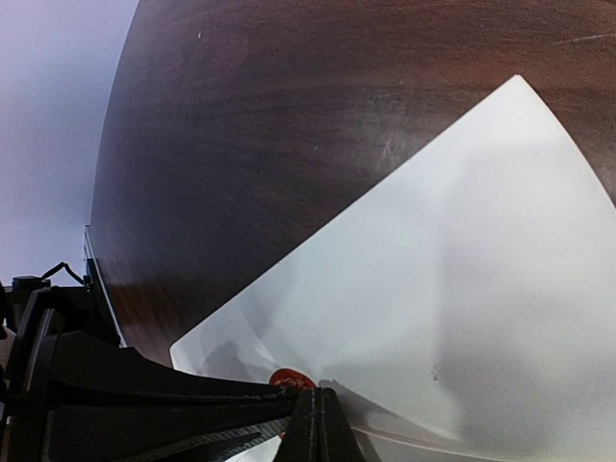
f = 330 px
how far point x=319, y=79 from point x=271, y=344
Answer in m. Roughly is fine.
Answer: The segment joining point x=319, y=79 and point x=271, y=344 has a length of 0.10 m.
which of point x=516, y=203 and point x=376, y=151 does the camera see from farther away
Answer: Of point x=516, y=203 and point x=376, y=151, the one farther from the camera is point x=376, y=151.
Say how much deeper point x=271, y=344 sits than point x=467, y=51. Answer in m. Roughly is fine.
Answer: Point x=271, y=344 is more remote from the camera than point x=467, y=51 by 0.05 m.
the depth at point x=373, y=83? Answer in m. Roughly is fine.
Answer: In this image, the depth of point x=373, y=83 is roughly 0.09 m.
